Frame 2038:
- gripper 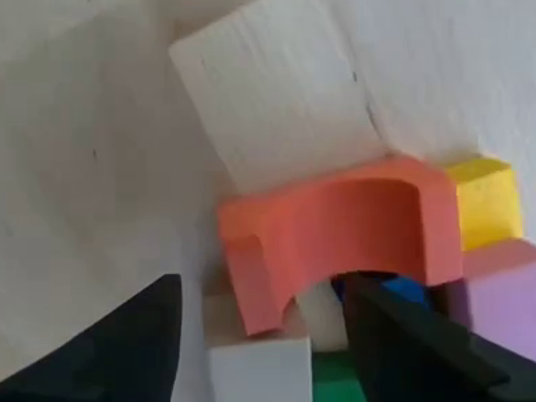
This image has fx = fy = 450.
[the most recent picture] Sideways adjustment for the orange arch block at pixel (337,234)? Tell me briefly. Estimate: 2 centimeters right.
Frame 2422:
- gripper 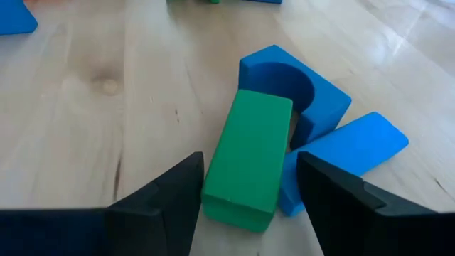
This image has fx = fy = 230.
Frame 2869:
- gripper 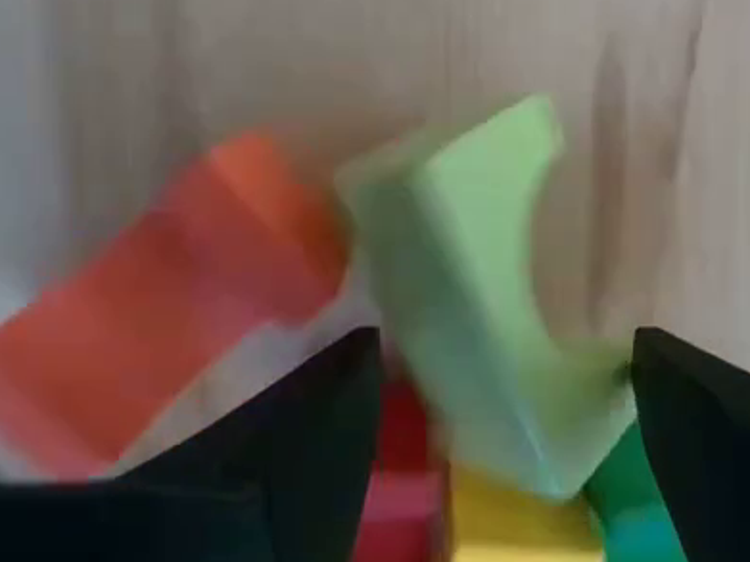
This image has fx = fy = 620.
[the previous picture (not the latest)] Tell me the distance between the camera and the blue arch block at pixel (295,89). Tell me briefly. Depth: 13 centimeters.
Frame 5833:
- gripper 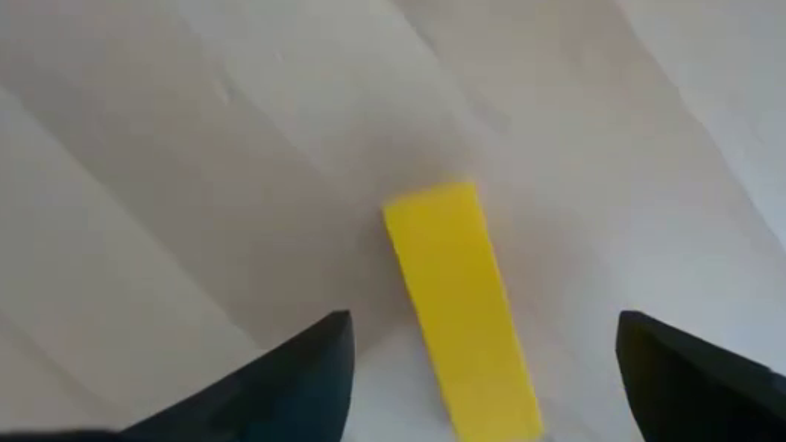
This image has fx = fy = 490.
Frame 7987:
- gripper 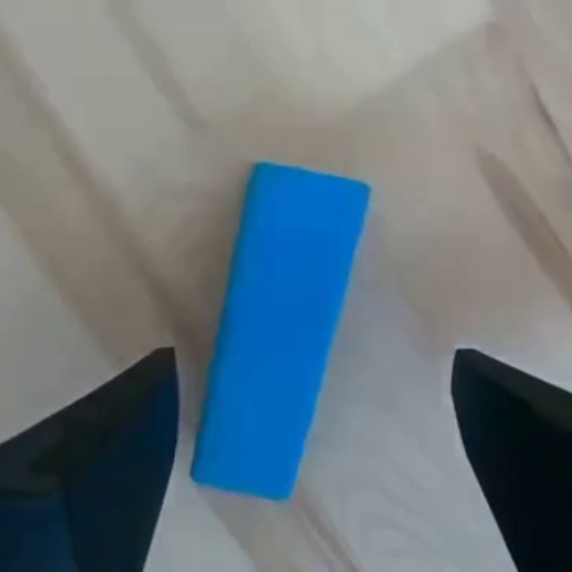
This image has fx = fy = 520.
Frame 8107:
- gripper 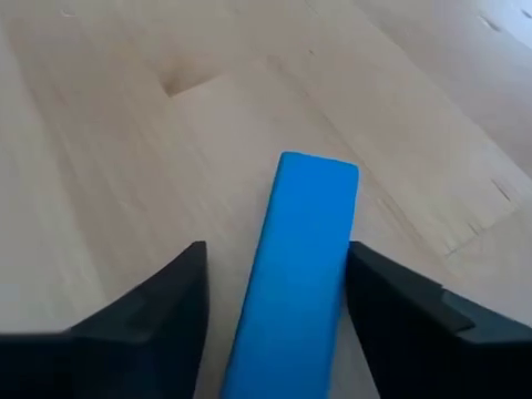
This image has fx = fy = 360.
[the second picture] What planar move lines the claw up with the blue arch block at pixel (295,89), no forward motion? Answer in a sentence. Move 3 centimeters right and 3 centimeters up to align with the blue arch block at pixel (295,89).
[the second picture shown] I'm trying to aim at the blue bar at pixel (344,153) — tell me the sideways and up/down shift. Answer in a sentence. Shift 5 centimeters right and 1 centimeter up.
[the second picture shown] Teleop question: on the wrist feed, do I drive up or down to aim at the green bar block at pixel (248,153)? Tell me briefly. Should be up.
